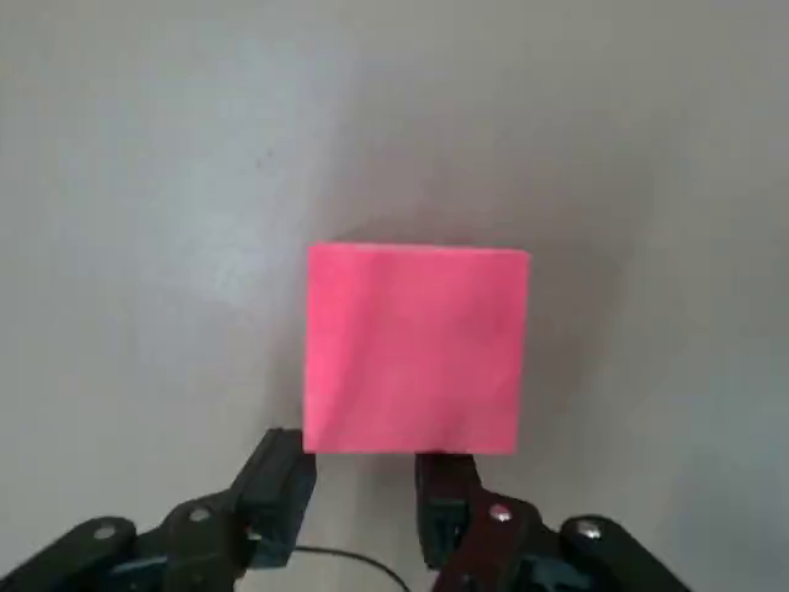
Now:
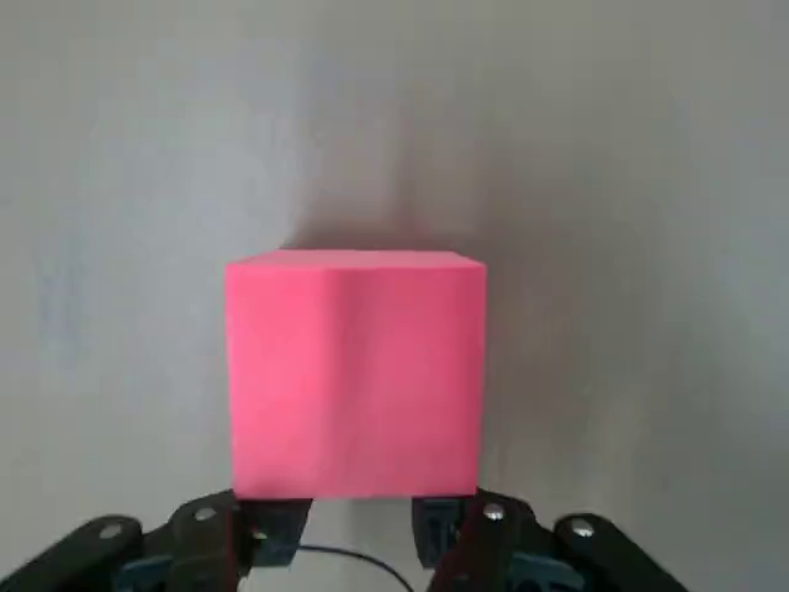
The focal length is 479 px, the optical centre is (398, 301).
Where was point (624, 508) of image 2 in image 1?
[745, 85]
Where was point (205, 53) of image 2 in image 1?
out of view
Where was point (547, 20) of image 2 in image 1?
out of view
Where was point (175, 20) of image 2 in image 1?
out of view
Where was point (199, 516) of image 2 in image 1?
on the gripper
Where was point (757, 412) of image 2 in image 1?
out of view
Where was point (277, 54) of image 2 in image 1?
out of view
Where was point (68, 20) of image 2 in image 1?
out of view
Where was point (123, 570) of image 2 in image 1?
on the gripper
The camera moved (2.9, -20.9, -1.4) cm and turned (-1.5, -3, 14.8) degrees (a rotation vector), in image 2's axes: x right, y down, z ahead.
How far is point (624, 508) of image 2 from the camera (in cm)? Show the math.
Same point in image 1: (745, 85)
Lens distortion: small
Without the rotation = (745, 85) rotated by (1.5, 3, -14.8) degrees = (717, -28)
Disparity in y = -28 − 508 = -536 px
Pixels from centre = -28 − 301 = -329 px
Depth = (focal length × move down − pixels from centre × move ahead) ÷ disparity = (479 × (-20.9) − (-329) × (-1.4)) ÷ (-536) = (-10011.1 − 460.6) ÷ (-536) = -10471.7 ÷ (-536) = 19.5 cm
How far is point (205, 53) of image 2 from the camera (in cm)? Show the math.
Same point in image 1: out of view, so can't triangulate
Depth by eye ≈ 15.8 cm
